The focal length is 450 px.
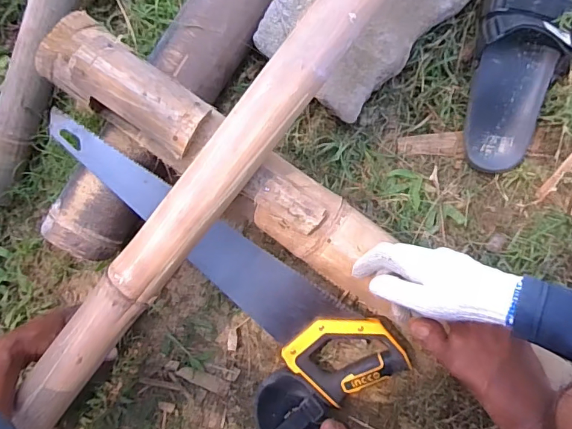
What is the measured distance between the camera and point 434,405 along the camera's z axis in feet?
2.166

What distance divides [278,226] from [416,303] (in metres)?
0.177

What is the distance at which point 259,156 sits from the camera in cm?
48.0

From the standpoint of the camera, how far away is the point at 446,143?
64.7cm

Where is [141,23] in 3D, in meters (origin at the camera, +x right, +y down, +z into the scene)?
(-0.206, -0.273, 0.646)

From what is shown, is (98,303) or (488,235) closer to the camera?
(98,303)

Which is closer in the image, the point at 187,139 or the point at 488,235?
the point at 187,139

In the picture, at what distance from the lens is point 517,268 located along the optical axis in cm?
63.9

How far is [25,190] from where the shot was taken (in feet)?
2.290

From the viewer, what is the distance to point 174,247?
48.2 centimetres

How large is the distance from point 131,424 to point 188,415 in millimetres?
96

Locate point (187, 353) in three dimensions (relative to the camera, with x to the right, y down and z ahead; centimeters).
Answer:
(-15.1, 21.3, 69.4)

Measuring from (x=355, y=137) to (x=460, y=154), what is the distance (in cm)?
15.0

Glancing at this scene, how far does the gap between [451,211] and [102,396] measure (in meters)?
0.604

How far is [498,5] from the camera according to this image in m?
0.552

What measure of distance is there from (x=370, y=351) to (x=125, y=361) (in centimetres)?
37.9

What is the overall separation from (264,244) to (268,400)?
0.232m

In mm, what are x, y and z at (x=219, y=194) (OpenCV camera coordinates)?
(-69, -21, 471)

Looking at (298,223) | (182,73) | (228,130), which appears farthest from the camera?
(182,73)

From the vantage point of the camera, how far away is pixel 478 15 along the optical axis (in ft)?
1.918

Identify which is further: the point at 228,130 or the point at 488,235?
the point at 488,235

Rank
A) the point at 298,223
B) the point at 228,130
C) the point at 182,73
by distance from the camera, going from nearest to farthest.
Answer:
the point at 228,130, the point at 298,223, the point at 182,73

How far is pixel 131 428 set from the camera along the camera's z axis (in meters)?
0.723
